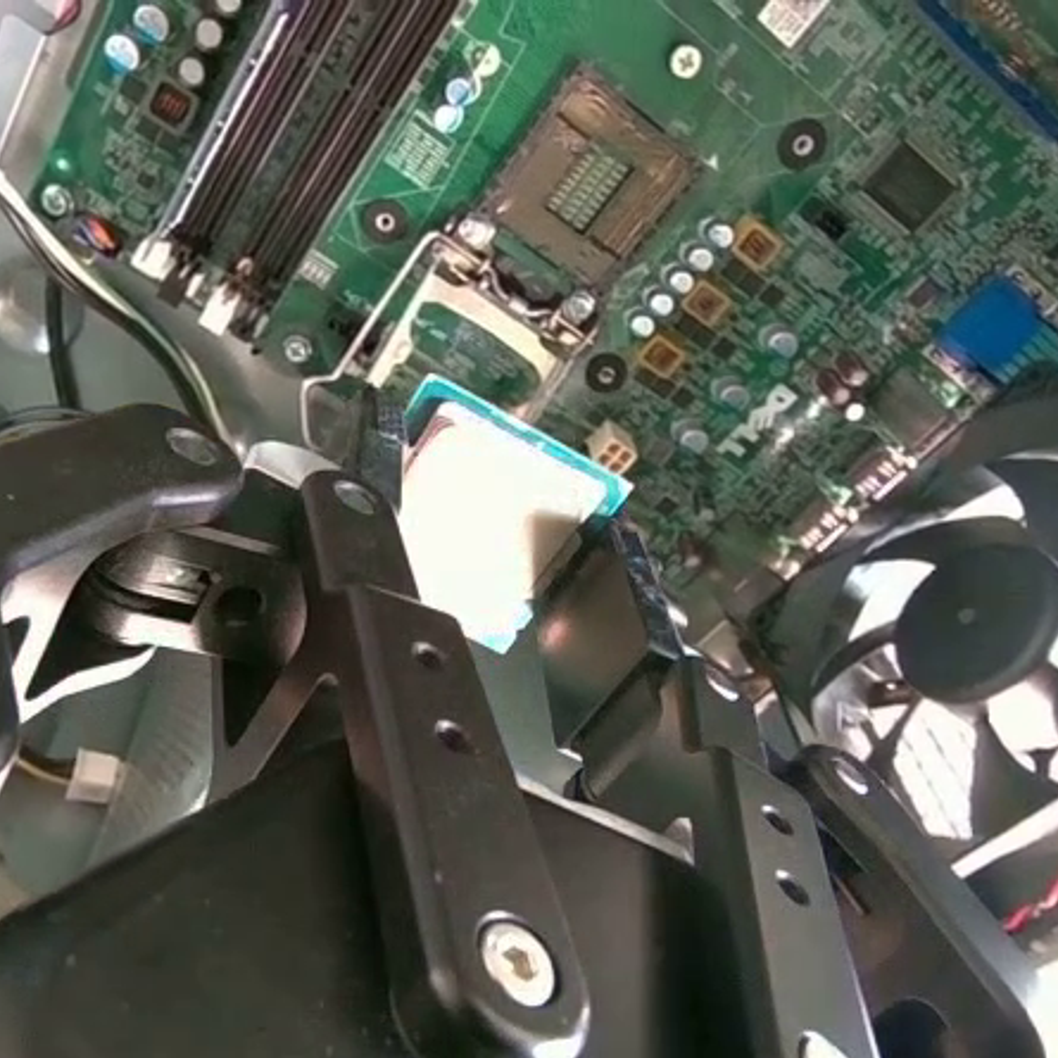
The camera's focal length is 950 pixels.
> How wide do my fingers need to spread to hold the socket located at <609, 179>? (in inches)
Roughly 1.6 in.
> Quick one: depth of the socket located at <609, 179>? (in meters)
Roughly 0.237 m from the viewpoint.
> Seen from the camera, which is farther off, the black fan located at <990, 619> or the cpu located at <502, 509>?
The black fan is more distant.
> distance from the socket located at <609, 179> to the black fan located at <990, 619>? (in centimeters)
~13.6 cm
